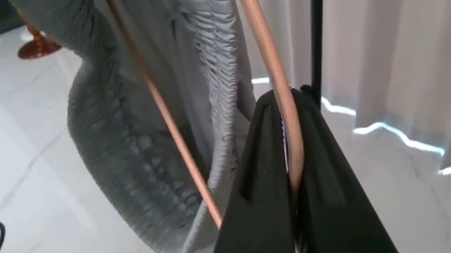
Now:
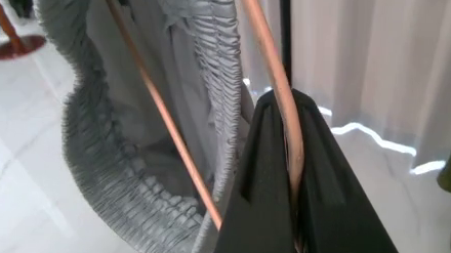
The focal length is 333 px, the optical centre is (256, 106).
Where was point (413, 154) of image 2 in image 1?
[442, 154]
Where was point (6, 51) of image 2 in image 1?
[31, 51]
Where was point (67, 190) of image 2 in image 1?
[90, 187]
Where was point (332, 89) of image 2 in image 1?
[357, 88]
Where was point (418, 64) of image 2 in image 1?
[449, 61]
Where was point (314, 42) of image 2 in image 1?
[337, 39]
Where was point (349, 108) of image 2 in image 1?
[373, 107]
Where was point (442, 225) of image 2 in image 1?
out of view
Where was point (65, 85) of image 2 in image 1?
hidden
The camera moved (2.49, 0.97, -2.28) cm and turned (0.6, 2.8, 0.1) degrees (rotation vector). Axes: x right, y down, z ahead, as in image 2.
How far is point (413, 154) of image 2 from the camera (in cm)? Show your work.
Same point in image 1: (442, 154)
Lens distortion: small
Corrected for the turn = (442, 154) rotated by (-0.6, -2.8, -0.1) degrees = (422, 156)
Parallax in x = 422 - 413 = 9 px, too small to triangulate
Estimated depth ≈ 148.3 cm
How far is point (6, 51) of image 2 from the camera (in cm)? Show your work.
Same point in image 1: (31, 51)
Lens distortion: too large to triangulate
Estimated depth ≈ 263.7 cm
